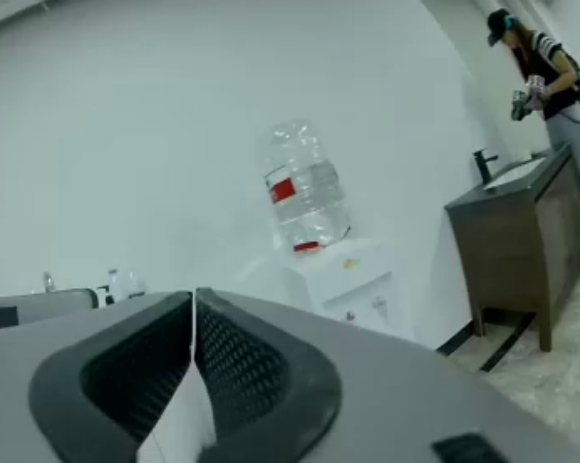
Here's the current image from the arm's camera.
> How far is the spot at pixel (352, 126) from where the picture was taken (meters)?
Roughly 1.243 m
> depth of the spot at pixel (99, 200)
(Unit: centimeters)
Roughly 87.8 cm
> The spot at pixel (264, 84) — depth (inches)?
Roughly 44.0 in
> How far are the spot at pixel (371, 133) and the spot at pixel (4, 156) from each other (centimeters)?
Roughly 193.2 cm
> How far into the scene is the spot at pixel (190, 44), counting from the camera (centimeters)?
Roughly 101.0 cm
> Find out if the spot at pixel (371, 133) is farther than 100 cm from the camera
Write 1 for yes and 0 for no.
1
